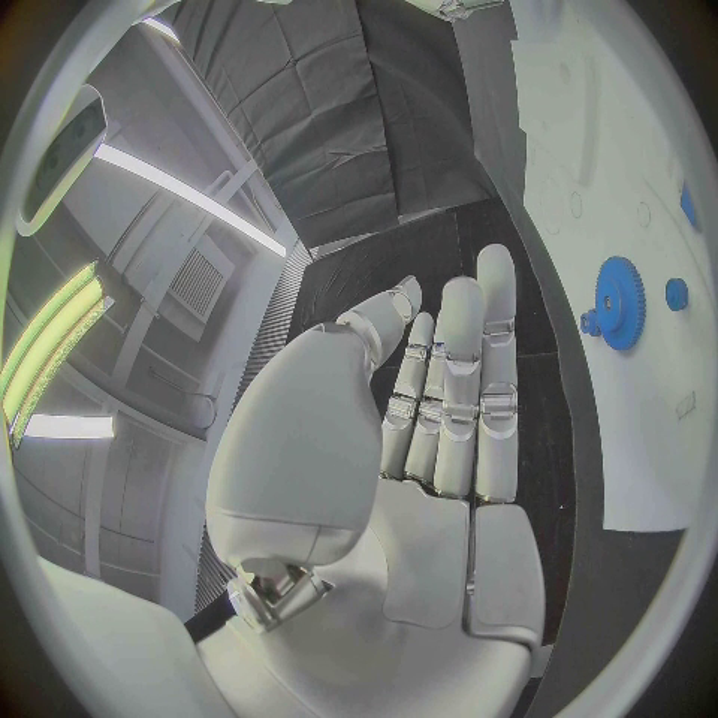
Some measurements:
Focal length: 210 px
please estimate depth for the point at <301, 207>
Report lengths in inches.
43.2
please estimate depth for the point at <382, 232>
Report lengths in inches.
42.4
please estimate depth for the point at <524, 192>
Report lengths in inches.
8.8
please estimate depth for the point at <428, 210>
Report lengths in inches.
38.2
please estimate depth for the point at <521, 207>
Report lengths in inches.
10.1
please estimate depth for the point at <519, 168>
Report lengths in inches.
8.6
